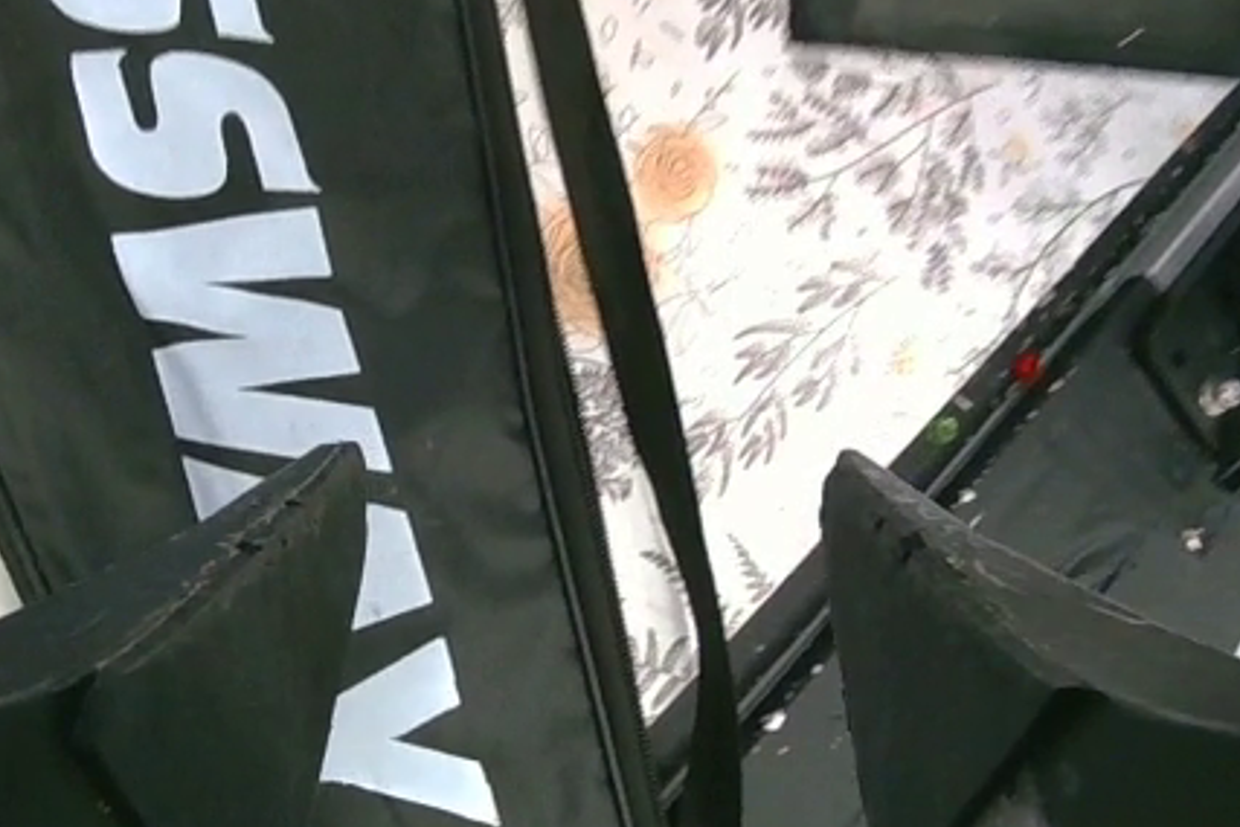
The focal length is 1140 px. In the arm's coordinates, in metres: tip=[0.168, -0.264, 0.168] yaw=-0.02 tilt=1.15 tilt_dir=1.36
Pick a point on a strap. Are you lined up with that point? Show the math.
Strap: pixel (704, 825)
Where the gripper would land if it went straight down: (346, 535)
Gap right in the image ≈ 0.104 m
Gap up in the image ≈ -0.075 m
Image right, in the arm's axes = (cos(yaw), sin(yaw)) = (cos(-0.02), sin(-0.02)) = (1.000, -0.020)
Image up, in the arm's axes = (-sin(yaw), cos(yaw)) = (0.020, 1.000)
Move = gap right · image right + gap up · image up = 0.104 · (1.000, -0.020) + (-0.075) · (0.020, 1.000) = (0.102, -0.077) m
New position = tip + move = (0.168, -0.264) + (0.102, -0.077) = (0.270, -0.341) m
Distance to move = √(0.102² + (-0.077)²) = 0.128 m
Lined up (within 0.02 m)? 0.128 ≥ 0.02, so no
